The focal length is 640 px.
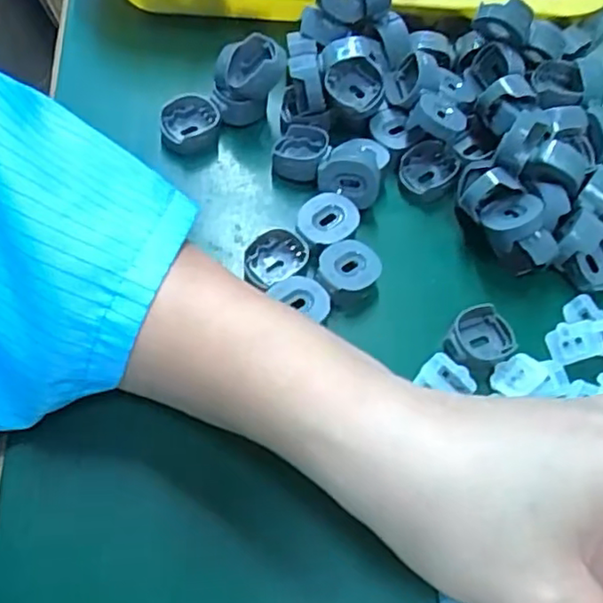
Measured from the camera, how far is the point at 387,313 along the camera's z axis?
0.946ft

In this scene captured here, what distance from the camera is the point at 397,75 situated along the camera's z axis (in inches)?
12.99

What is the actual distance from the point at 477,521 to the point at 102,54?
326mm

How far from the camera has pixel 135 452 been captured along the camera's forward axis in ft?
0.797

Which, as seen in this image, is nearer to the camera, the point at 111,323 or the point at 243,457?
the point at 111,323

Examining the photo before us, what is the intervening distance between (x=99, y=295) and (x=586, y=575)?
0.159 m

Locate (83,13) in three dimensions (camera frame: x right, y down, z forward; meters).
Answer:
(-0.121, -0.159, 0.354)

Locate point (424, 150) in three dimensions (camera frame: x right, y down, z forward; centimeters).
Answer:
(6.1, -7.5, 31.6)

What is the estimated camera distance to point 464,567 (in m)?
0.163

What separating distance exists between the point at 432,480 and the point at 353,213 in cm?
15.0

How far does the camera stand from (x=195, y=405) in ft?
0.716

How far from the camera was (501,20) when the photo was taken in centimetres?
31.4

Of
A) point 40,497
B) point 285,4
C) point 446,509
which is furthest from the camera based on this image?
point 285,4

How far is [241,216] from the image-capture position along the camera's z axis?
0.300 metres

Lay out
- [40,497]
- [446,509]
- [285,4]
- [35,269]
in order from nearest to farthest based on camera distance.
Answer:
1. [446,509]
2. [35,269]
3. [40,497]
4. [285,4]

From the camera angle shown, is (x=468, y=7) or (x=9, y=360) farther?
(x=468, y=7)

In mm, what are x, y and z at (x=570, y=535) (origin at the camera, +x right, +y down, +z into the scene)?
(67, 59, 158)

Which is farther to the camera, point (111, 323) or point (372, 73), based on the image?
point (372, 73)

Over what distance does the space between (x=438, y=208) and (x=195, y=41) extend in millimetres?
166

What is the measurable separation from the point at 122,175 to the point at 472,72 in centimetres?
20.5

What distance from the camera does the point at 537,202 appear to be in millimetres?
277

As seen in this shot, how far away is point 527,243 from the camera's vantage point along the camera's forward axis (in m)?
0.276
